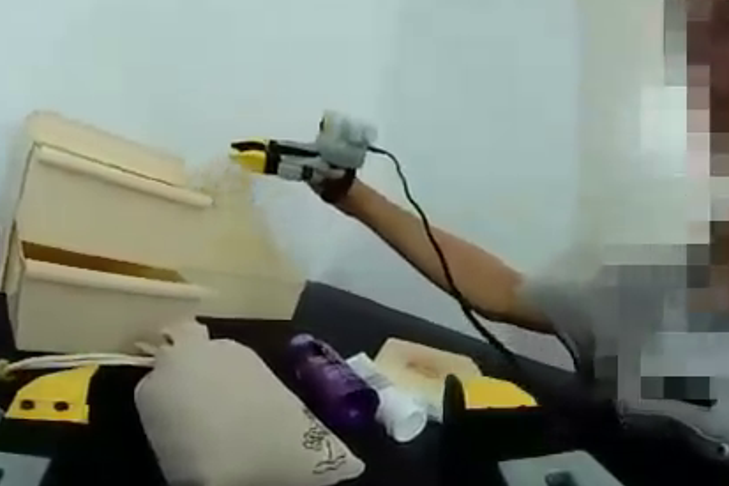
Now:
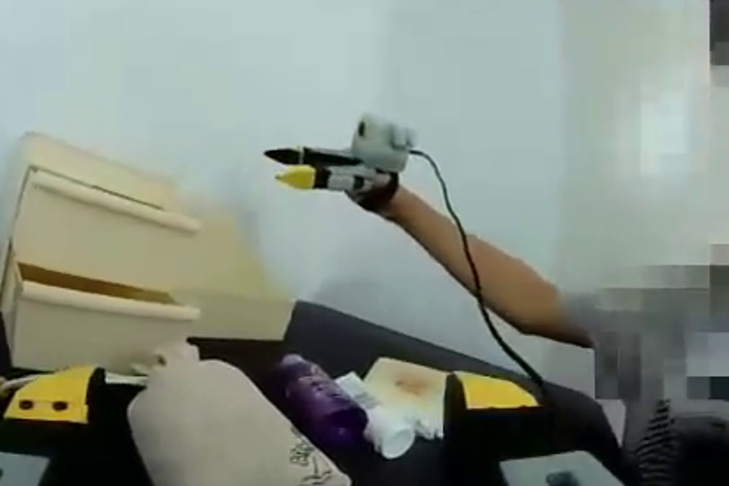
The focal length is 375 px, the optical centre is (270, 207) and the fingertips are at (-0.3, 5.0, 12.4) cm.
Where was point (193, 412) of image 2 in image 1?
[202, 396]
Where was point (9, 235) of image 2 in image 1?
[14, 215]
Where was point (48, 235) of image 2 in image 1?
[53, 212]
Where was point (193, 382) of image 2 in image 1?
[200, 366]
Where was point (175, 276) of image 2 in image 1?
[183, 253]
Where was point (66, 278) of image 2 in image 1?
[71, 256]
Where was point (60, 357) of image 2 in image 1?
[66, 338]
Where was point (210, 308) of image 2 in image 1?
[219, 286]
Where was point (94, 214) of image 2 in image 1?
[100, 190]
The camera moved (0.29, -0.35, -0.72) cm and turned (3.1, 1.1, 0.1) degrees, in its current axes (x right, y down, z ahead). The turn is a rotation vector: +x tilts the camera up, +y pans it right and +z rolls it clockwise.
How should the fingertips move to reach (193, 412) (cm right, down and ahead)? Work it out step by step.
In image 1: (202, 396)
Lens distortion: too large to triangulate
Depth ≈ 13.6 cm
Right of the camera ≈ -3.2 cm
Down from the camera ≈ 8.5 cm
From the fingertips = (right, down, depth) − fingertips = (-3.2, 8.5, 13.6) − (-0.3, 5.0, 12.4) = (-2.9, 3.5, 1.2) cm
Between the fingers? no
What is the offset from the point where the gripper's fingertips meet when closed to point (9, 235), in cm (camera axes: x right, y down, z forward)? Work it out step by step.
In image 1: (14, 215)
Lens distortion: too large to triangulate
Depth ≈ 23.5 cm
Right of the camera ≈ -19.9 cm
Down from the camera ≈ 2.1 cm
From the fingertips = (right, down, depth) − fingertips = (-19.9, 2.1, 23.5) − (-0.3, 5.0, 12.4) = (-19.6, -2.9, 11.1) cm
Between the fingers? no
